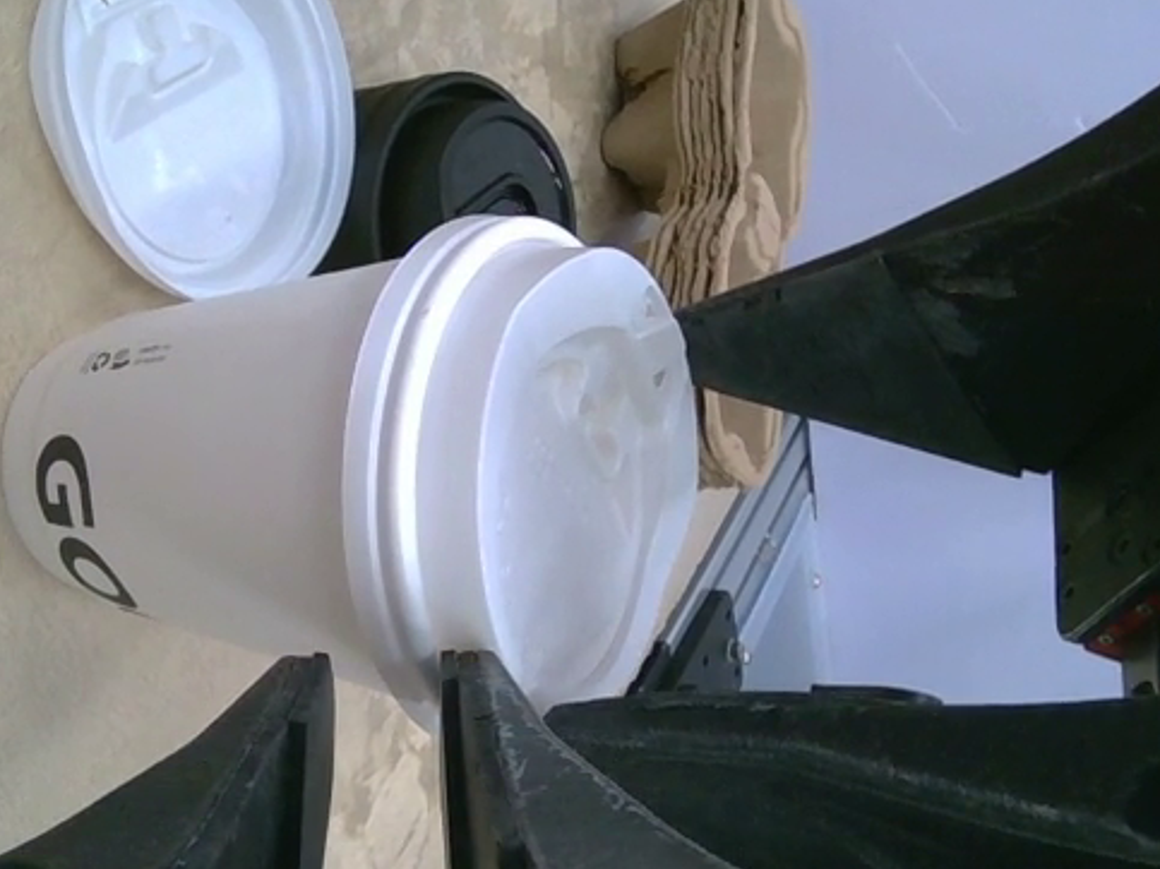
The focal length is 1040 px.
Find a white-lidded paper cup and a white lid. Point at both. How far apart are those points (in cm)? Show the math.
White-lidded paper cup: pixel (354, 466), depth ≈ 14.2 cm
White lid: pixel (190, 70), depth ≈ 24.0 cm
Difference in the image plane ≈ 10.7 cm
Depth difference = 24.0 − 14.2 = 9.8 cm
Total distance = √(difference in the image plane² + depth difference²) = √(10.7² + 9.8²) = 14.5 cm
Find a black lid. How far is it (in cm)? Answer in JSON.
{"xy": [459, 154], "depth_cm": 27.6}
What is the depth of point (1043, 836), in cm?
9.8
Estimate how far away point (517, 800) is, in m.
0.089
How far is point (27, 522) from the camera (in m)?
0.209
